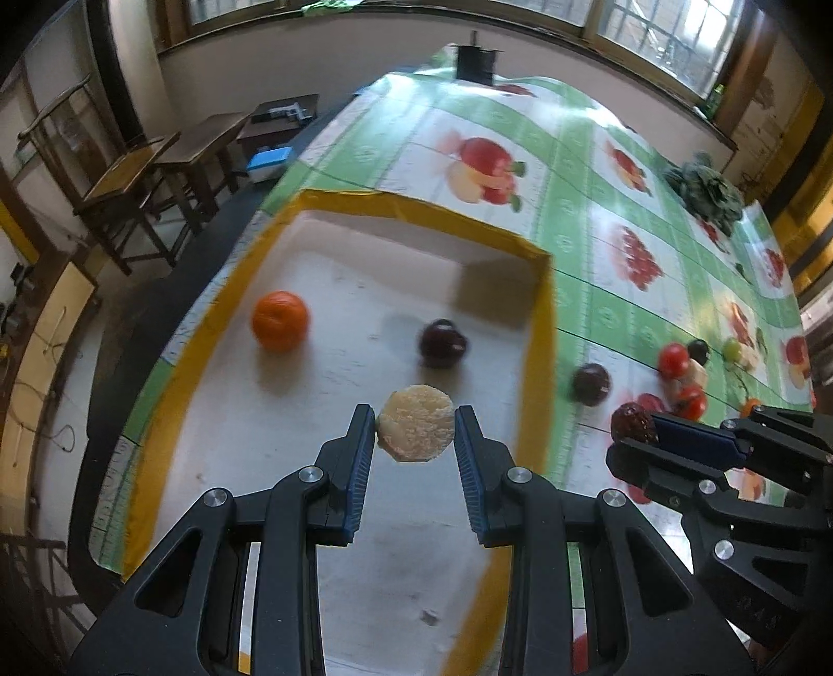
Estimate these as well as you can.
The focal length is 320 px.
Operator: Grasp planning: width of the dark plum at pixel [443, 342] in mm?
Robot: 28
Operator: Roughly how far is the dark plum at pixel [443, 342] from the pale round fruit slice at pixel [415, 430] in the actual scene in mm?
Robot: 76
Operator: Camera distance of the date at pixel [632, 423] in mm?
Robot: 106
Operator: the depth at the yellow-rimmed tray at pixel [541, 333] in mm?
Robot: 182
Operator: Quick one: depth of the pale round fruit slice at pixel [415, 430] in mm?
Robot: 116
